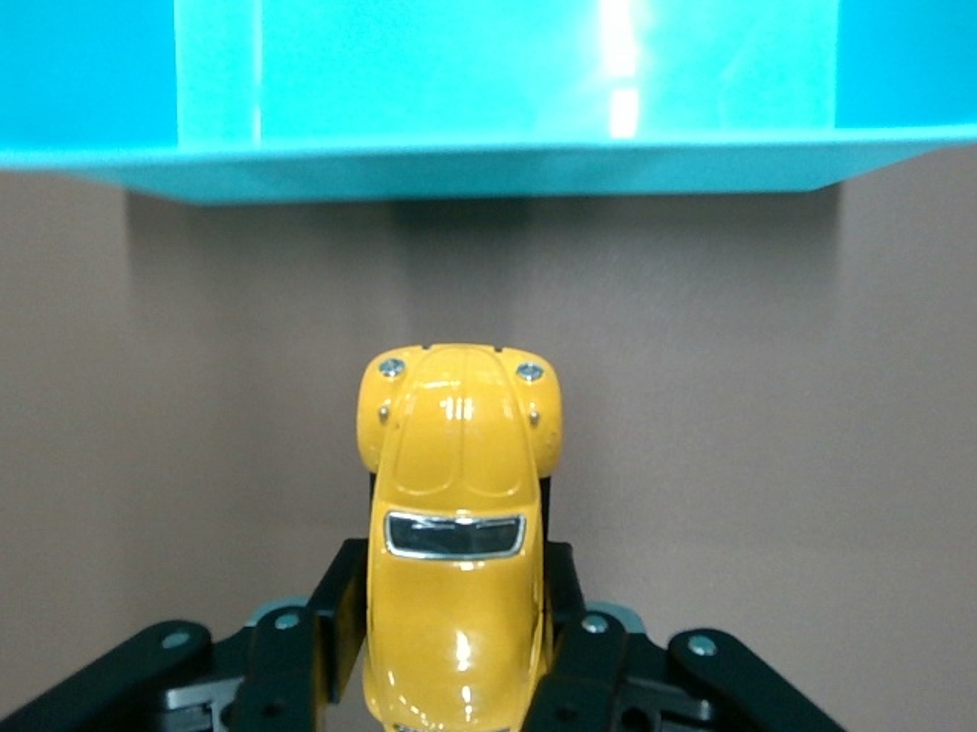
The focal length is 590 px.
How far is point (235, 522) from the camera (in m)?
0.297
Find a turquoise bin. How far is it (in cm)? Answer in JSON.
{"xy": [188, 99], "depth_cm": 28.5}
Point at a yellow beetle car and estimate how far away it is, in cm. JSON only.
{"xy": [460, 423], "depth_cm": 13.7}
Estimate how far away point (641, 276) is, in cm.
27.2
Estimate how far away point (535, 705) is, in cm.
8.7
